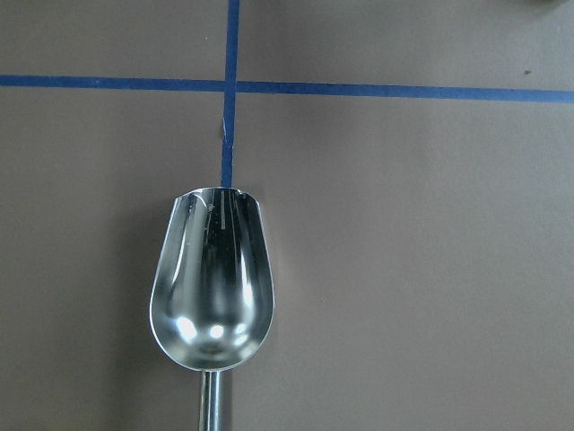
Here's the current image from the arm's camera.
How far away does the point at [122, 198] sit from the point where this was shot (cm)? 37.0 cm
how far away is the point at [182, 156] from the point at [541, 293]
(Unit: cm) 34.0 cm
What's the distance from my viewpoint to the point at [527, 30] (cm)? 36.7 cm
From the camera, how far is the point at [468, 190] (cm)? 36.7 cm
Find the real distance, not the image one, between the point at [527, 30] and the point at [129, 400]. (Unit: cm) 48.3 cm
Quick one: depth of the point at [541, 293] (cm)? 36.5 cm
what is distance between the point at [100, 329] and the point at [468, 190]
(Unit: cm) 35.0 cm
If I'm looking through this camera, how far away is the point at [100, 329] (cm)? 36.9 cm
